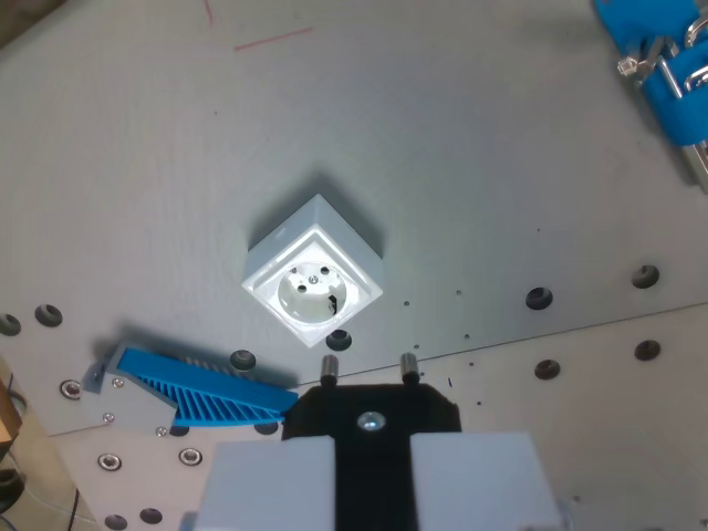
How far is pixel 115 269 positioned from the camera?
1.442ft

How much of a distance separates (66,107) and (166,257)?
0.348 ft

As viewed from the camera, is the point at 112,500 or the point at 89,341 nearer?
the point at 89,341

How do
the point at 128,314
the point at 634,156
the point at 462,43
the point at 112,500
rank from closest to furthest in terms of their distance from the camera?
1. the point at 462,43
2. the point at 634,156
3. the point at 128,314
4. the point at 112,500

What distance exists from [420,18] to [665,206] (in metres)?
0.196

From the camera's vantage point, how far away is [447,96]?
1.276ft

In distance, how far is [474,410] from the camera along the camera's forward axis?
501 millimetres

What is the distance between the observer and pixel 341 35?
371 millimetres

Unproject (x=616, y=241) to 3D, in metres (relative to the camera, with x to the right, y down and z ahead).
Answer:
(0.168, -0.022, 0.438)

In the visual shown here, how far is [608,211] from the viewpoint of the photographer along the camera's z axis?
0.428 m

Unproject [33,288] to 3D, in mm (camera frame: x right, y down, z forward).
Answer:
(-215, 8, 447)

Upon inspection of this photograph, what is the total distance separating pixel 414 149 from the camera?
1.323 ft

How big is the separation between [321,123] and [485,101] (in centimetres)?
9.6

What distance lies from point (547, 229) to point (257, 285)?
188 millimetres

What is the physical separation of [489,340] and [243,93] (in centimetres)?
23.3

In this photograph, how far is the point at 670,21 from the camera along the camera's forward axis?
361 mm

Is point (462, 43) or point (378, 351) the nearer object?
point (462, 43)

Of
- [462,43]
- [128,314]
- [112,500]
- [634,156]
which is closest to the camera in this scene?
[462,43]

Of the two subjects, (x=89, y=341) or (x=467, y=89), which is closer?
(x=467, y=89)

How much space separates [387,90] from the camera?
0.386 metres

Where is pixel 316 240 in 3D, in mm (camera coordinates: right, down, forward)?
(-23, -20, 379)

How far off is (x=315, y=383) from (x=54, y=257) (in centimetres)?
19.5

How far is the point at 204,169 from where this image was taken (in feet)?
1.332
